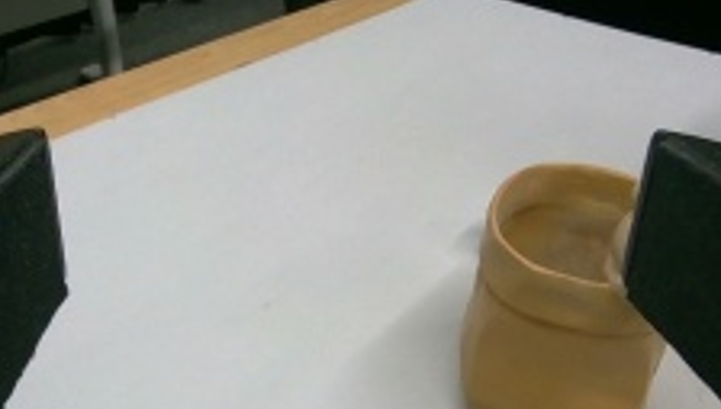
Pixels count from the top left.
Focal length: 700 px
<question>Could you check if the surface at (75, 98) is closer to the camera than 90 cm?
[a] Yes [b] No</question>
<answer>[a] Yes</answer>
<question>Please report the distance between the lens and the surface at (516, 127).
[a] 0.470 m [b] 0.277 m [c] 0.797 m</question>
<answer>[a] 0.470 m</answer>
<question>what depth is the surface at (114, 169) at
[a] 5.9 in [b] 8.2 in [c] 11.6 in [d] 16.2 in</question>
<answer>[d] 16.2 in</answer>
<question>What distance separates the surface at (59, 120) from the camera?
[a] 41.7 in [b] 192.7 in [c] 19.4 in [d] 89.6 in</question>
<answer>[c] 19.4 in</answer>
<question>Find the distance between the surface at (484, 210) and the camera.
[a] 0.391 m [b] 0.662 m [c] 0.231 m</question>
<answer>[a] 0.391 m</answer>
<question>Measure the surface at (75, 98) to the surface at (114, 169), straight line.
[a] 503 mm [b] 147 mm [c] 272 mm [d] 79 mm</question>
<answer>[b] 147 mm</answer>
